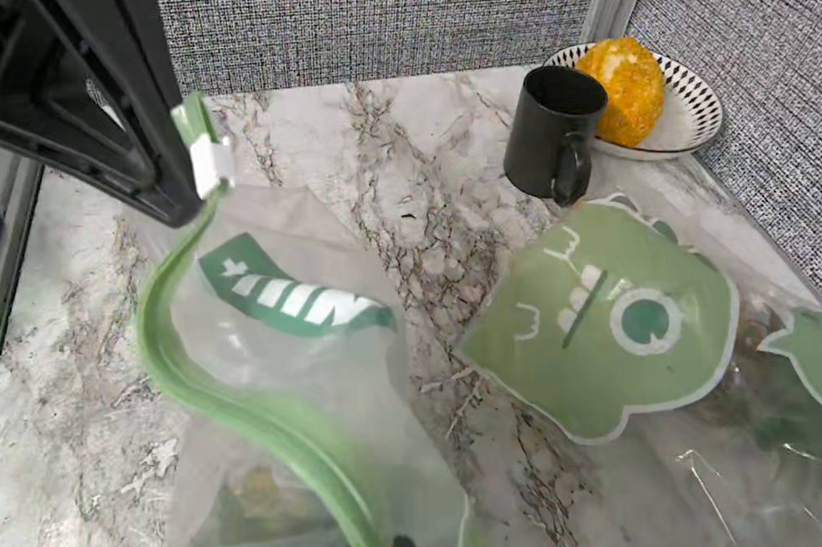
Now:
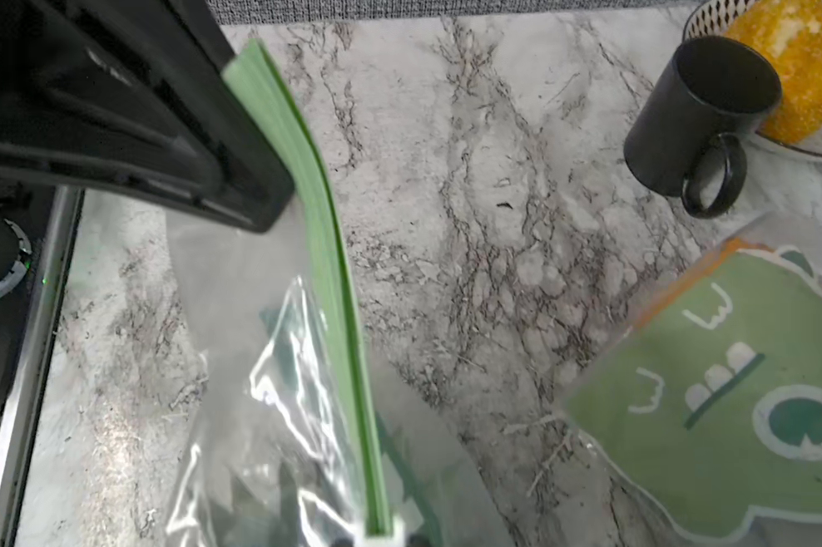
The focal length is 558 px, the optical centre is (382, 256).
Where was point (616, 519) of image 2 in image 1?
[524, 448]
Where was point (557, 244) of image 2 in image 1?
[454, 241]
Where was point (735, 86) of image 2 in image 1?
[569, 94]
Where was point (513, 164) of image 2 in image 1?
[413, 185]
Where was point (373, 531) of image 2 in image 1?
moved
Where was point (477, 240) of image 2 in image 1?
[387, 244]
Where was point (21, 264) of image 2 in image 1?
out of view
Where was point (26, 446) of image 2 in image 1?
out of view
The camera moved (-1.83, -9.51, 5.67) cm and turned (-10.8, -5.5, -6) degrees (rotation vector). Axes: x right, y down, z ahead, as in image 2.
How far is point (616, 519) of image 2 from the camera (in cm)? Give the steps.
Same point in image 1: (524, 448)
Lens distortion: small, but non-square pixels can throw off triangulation
Depth by eye: about 37.0 cm
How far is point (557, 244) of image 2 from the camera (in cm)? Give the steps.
Same point in image 1: (454, 241)
Lens distortion: small
Without the rotation = (454, 241) rotated by (10.8, 5.5, 6) degrees = (518, 144)
Shift in y = 144 - 244 = -100 px
Pixels from centre = 144 - 256 = -112 px
Depth = (focal length * move down - pixels from centre * move ahead) / shift = (558 * (-9.51) - (-112) * 5.67) / (-100) = (-5306.58 - (-635.04)) / (-100) = -4671.54 / (-100) = 46.7 cm
